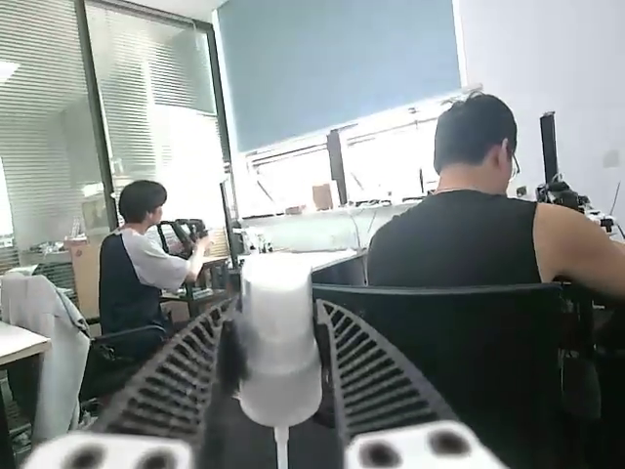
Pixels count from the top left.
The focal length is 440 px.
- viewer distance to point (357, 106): 284.5 centimetres
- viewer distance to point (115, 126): 319.4 centimetres
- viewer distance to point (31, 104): 280.4 centimetres
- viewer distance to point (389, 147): 282.3 centimetres
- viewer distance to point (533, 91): 222.1 centimetres
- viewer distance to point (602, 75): 203.9 centimetres
